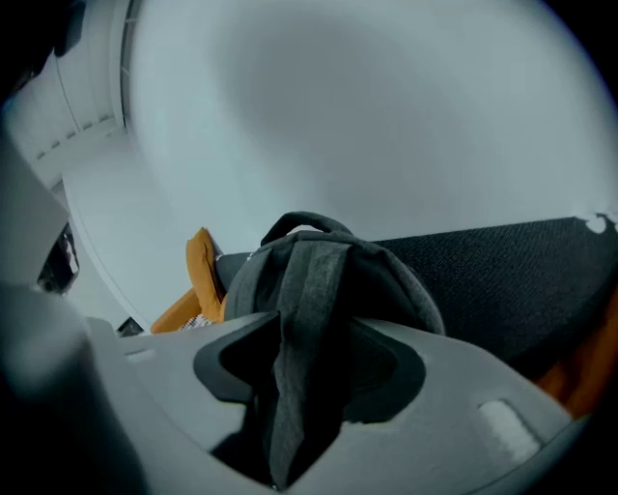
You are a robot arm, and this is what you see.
From where the picture was taken, point (x=182, y=178) is about 0.457 m away.
Point (x=234, y=259) lies at roughly 0.556 m from the camera.
distance from point (x=188, y=206) to point (x=234, y=259) is roughly 0.347 m
The distance from the camera to point (x=178, y=214) is 0.699 m.
Point (x=238, y=257) appears at a camera distance of 0.531 m.
